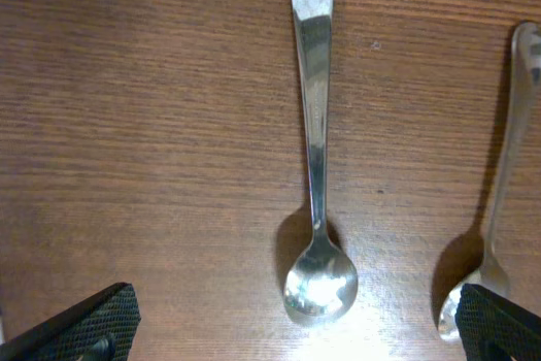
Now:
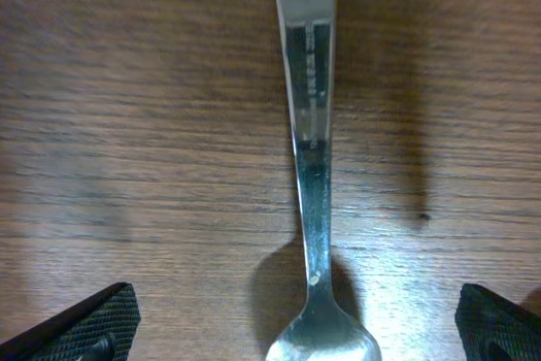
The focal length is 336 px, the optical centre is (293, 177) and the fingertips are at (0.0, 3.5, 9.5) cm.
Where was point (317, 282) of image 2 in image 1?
[319, 227]
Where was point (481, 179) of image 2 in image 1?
[411, 169]
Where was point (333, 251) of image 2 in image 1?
[328, 213]
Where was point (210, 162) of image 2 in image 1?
[257, 157]
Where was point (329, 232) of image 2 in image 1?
[325, 198]
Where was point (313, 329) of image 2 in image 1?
[314, 259]
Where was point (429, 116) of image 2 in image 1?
[379, 132]
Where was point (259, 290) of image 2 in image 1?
[280, 241]
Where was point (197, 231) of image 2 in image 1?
[246, 200]
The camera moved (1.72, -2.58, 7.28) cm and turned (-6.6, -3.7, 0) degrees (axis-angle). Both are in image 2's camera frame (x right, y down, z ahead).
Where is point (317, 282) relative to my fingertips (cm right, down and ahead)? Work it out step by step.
Same point in image 1: (319, 227)
Lens distortion: small
Without the rotation = (319, 227) rotated by (6.6, 3.7, 0) degrees = (341, 188)
Parallax in y = 188 - 282 = -94 px
Pixels from centre = 188 - 177 = 11 px
Depth = (focal length * move down - pixels from centre * move ahead) / parallax = (336 * (-2.58) - 11 * 7.28) / (-94) = (-866.88 - 80.08) / (-94) = -946.96 / (-94) = 10.1 cm
Right of the camera = (x - centre x) * depth / focal length = (317 - 293) * 10.1 / 336 = 0.7 cm
Down from the camera = (y - centre y) * depth / focal length = (282 - 177) * 10.1 / 336 = 3.2 cm
From the fingertips = (right, down, depth) - fingertips = (0.7, 3.2, 10.1) - (0.0, 3.5, 9.5) = (0.7, -0.3, 0.6) cm
Would closing now pinch that exact spot? maybe
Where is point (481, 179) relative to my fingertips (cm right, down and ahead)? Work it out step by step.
Same point in image 1: (411, 169)
Lens distortion: small
Without the rotation = (411, 169) rotated by (6.6, 3.7, 0) degrees = (437, 129)
Parallax in y = 129 - 179 = -50 px
Pixels from centre = 129 - 177 = -48 px
Depth = (focal length * move down - pixels from centre * move ahead) / parallax = (336 * (-2.58) - (-48) * 7.28) / (-50) = (-866.88 - (-349.44)) / (-50) = -517.44 / (-50) = 10.3 cm
Right of the camera = (x - centre x) * depth / focal length = (481 - 293) * 10.3 / 336 = 5.8 cm
Down from the camera = (y - centre y) * depth / focal length = (179 - 177) * 10.3 / 336 = 0.1 cm
From the fingertips = (right, down, depth) - fingertips = (5.8, 0.1, 10.3) - (0.0, 3.5, 9.5) = (5.8, -3.4, 0.8) cm
Would closing now pinch that exact spot? no
